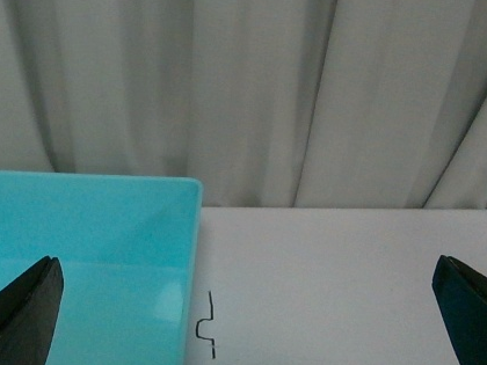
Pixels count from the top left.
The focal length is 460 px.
Centering the tool tip on the turquoise plastic bin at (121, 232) calls for a sideways translation of 8.2 centimeters left.
Ignoring sideways offset, the turquoise plastic bin is ahead of the fingertips along the tool axis by 27.1 centimeters.
